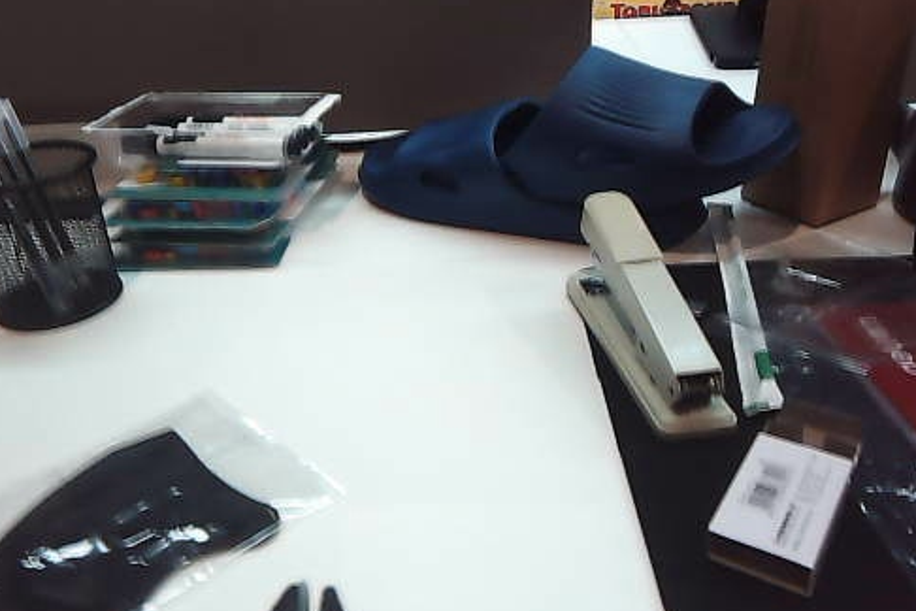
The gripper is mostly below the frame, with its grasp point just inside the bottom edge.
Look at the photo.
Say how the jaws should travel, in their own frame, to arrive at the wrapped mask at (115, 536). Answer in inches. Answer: Left: 4.5in, down: 8.3in and forward: 7.7in
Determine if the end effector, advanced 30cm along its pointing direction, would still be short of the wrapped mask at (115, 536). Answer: No
